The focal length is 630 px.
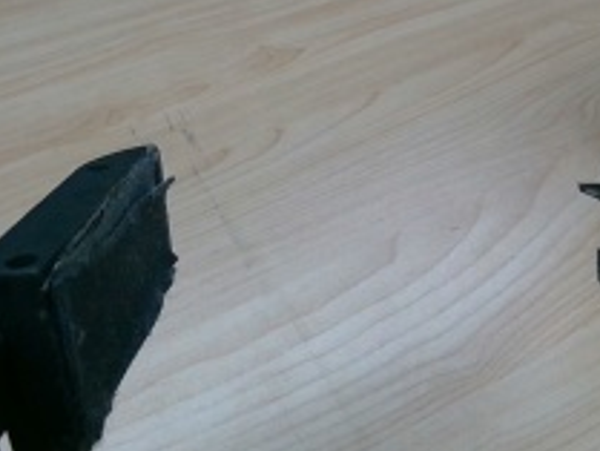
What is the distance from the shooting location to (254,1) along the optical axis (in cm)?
44.0

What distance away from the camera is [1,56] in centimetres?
40.9

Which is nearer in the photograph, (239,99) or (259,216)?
(259,216)

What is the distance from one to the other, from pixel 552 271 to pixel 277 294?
0.130m

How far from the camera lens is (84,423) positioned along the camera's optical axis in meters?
0.080

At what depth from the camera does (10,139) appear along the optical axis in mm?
360

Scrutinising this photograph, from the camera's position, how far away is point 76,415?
0.079 m

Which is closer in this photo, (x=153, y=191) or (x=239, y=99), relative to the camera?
(x=153, y=191)

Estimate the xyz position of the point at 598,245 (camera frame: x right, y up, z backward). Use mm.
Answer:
(146, -10, -295)

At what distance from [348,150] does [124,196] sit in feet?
0.840

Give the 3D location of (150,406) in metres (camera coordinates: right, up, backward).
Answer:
(-0.059, -0.072, -0.258)

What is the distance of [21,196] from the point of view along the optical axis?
33.2 centimetres

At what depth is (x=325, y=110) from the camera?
36.5 centimetres

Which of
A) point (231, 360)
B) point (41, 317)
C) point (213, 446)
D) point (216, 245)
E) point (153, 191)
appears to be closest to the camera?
point (41, 317)

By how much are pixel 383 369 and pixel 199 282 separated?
0.093 m

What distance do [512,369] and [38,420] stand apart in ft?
0.718

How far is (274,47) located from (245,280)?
0.594 ft

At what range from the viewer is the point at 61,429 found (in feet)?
0.260

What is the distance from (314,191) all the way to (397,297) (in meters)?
0.076

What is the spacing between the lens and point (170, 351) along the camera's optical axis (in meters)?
0.272

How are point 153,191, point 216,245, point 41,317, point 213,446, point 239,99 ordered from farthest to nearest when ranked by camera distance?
point 239,99
point 216,245
point 213,446
point 153,191
point 41,317

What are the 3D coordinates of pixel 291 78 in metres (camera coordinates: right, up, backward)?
(-0.005, 0.091, -0.383)
